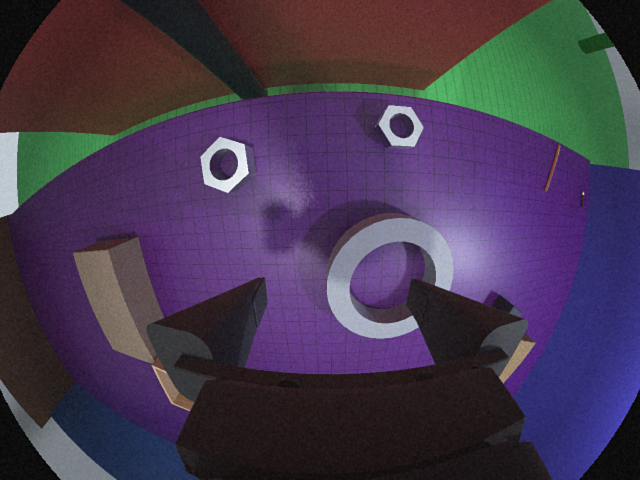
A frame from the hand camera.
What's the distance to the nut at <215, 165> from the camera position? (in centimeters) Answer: Around 15.8 cm.
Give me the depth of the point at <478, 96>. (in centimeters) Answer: Around 73.1 cm.
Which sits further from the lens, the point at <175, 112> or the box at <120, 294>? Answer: The point at <175, 112>.
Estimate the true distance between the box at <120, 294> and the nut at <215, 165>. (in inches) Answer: Around 6.4 in.
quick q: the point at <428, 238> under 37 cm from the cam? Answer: Yes.
